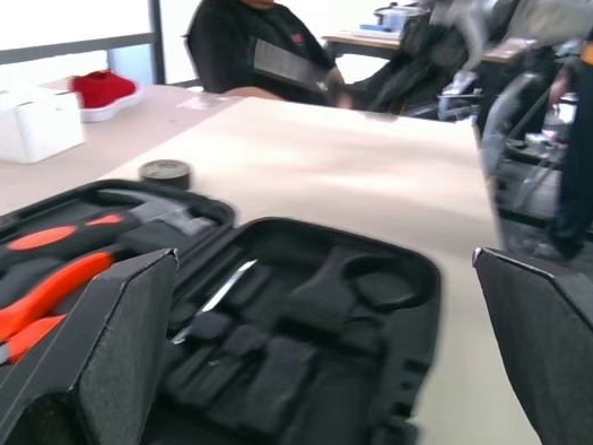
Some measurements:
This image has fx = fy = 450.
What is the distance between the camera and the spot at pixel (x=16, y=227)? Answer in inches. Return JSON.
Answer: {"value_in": 12}
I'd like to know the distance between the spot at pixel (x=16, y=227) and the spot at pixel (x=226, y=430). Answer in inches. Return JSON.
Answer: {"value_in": 8}
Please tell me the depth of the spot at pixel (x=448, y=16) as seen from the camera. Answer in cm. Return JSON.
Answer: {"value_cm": 38}
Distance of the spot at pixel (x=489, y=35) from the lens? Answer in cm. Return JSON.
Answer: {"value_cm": 40}
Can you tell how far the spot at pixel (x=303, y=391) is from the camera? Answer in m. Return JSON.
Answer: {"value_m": 0.20}
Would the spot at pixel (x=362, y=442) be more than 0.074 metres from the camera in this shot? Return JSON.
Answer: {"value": true}
